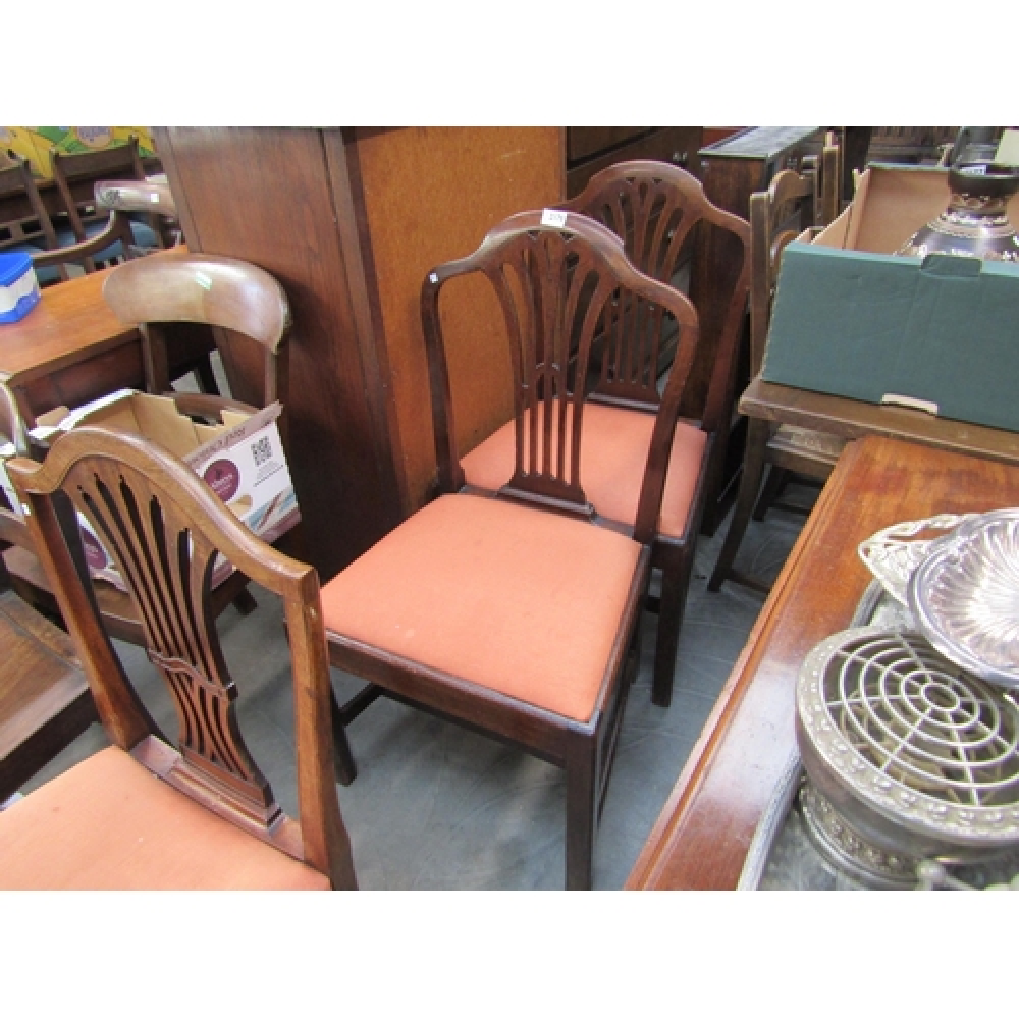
In this image, the depth of the mahogany side chair at (537,534) is roughly 1.324m.
The distance from the camera to the silver dish at (905,551) comes out to 0.852m.
Comparing pixel (565,661) with pixel (341,396), the object at greater depth is pixel (341,396).
The range from the camera to pixel (964,681) is 0.703m.
The straight-line distance between the silver dish at (905,551) and the pink seat cushion at (494,598) is 0.556m.
From pixel (341,396) to the mahogany side chair at (537,534) it is 0.463m.
